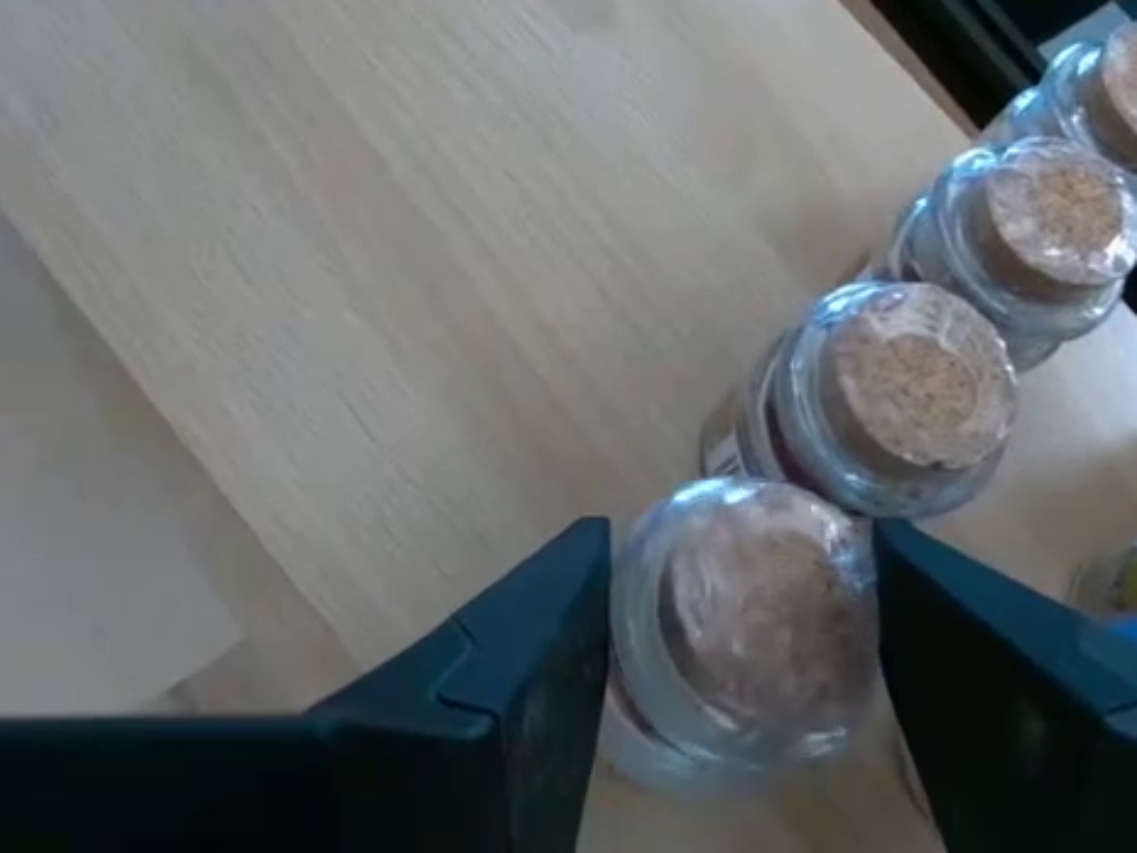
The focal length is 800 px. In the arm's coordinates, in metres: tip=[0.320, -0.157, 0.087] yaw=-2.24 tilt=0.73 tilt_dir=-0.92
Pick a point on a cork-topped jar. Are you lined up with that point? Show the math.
Cork-topped jar: pixel (758, 614)
Going straight down, the gripper lands at: (747, 549)
Error right in the picture ≈ -0.003 m
Error up in the picture ≈ -0.010 m
Picture right, in the arm's axes = (cos(yaw), sin(yaw)) = (cos(-2.24), sin(-2.24)) = (-0.620, -0.784)
Picture up, in the arm's axes = (-sin(yaw), cos(yaw)) = (0.784, -0.620)
Move = error right × picture right + error up × picture up = -0.003 × (-0.620, -0.784) + (-0.010) × (0.784, -0.620) = (-0.006, 0.009) m
Target = tip + move = (0.320, -0.157) + (-0.006, 0.009) = (0.314, -0.148) m
Distance to move = √((-0.006)² + 0.009²) = 0.011 m
Lined up (within 0.02 m)? 0.011 < 0.02, so yes
